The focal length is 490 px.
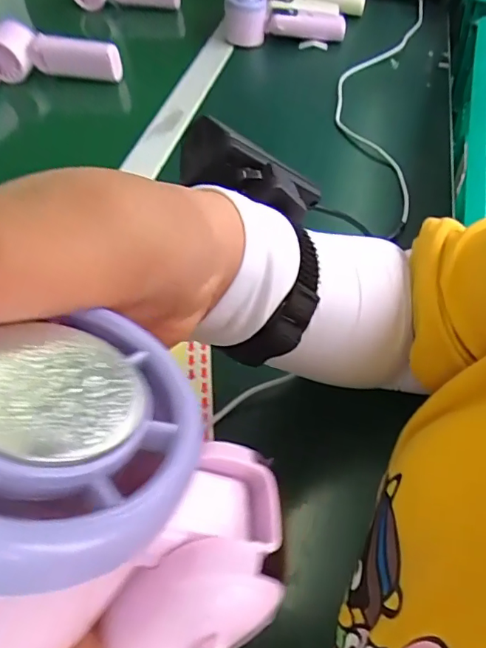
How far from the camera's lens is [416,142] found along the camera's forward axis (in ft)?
2.502

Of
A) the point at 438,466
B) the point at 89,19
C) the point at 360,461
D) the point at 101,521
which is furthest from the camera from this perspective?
the point at 89,19

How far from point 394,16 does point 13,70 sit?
569 mm

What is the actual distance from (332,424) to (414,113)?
1.757 feet

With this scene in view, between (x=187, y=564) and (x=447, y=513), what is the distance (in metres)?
0.146

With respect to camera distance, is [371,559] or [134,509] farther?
[371,559]

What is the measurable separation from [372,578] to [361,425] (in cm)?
18.1

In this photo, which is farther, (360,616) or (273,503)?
(360,616)

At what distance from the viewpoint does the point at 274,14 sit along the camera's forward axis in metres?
0.690

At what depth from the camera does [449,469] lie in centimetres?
20.9

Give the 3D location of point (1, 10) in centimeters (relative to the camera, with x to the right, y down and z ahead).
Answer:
(-44.6, -58.5, 95.4)

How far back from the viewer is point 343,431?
0.403 metres

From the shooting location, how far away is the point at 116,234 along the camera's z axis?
0.100 meters

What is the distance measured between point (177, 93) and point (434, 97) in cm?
37.3

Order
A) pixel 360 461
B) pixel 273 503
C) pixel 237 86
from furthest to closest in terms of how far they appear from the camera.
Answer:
1. pixel 237 86
2. pixel 360 461
3. pixel 273 503

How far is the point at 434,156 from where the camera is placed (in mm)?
791

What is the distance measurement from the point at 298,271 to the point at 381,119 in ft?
2.026

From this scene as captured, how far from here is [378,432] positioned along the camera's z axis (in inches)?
15.47

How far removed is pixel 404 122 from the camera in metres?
0.722

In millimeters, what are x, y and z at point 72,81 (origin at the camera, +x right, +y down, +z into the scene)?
(-224, -323, 672)

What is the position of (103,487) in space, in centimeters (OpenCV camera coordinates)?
(-2.1, 2.5, 7.8)

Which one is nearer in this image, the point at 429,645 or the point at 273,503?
the point at 273,503

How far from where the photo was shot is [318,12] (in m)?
0.691
